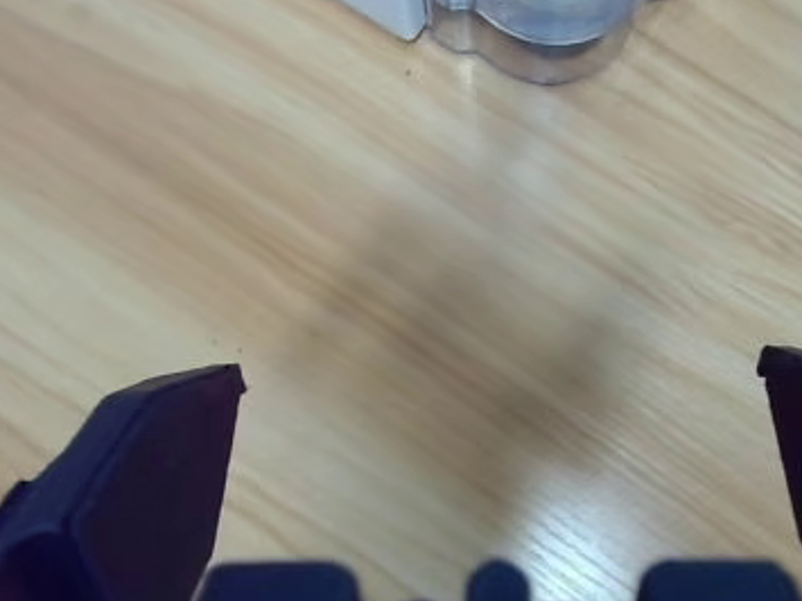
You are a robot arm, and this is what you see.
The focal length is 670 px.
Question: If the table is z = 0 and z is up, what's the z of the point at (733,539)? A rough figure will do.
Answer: About 0.00 meters

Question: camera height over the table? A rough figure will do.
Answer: About 0.25 meters

